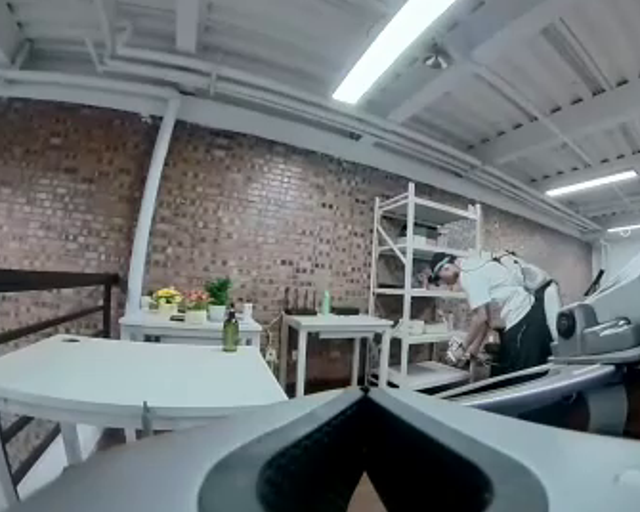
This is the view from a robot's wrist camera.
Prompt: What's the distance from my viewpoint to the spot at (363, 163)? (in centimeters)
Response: 292

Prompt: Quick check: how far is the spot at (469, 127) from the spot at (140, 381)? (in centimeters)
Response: 353

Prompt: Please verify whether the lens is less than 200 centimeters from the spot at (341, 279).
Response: no

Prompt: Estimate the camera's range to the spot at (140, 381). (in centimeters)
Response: 64

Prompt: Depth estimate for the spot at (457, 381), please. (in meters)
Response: 2.21

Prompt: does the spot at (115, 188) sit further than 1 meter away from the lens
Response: yes

